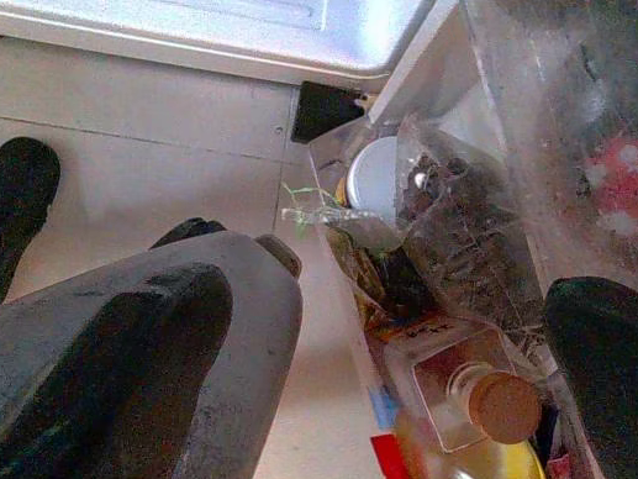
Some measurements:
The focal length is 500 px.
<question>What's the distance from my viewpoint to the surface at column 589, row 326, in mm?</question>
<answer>85 millimeters</answer>
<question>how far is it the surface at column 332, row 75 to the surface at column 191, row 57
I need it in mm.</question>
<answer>161 millimeters</answer>
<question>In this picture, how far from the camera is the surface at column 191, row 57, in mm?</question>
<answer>578 millimeters</answer>
